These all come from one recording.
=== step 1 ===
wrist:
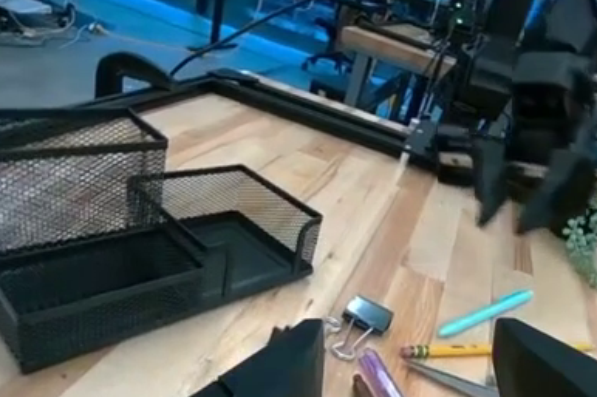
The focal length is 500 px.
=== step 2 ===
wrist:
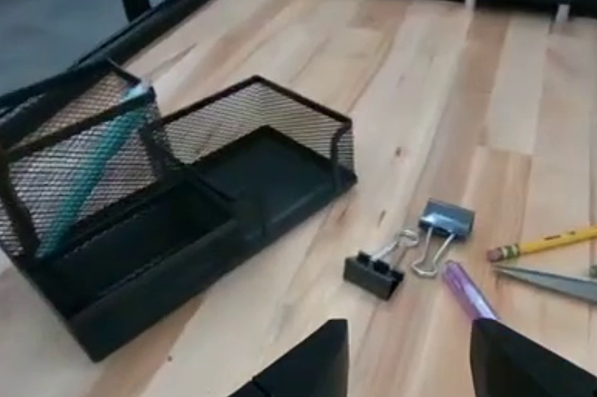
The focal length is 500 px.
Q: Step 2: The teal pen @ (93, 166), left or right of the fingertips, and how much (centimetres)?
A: left 15.5
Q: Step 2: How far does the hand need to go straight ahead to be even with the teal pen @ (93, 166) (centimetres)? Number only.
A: 16.7
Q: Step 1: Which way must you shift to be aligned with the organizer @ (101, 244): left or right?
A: left
